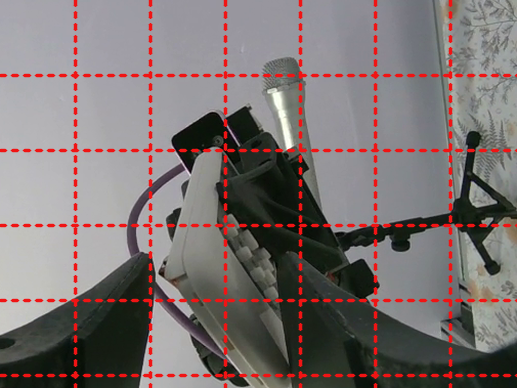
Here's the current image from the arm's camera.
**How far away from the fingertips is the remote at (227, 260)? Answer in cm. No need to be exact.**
Around 2 cm to the remote at (227, 260).

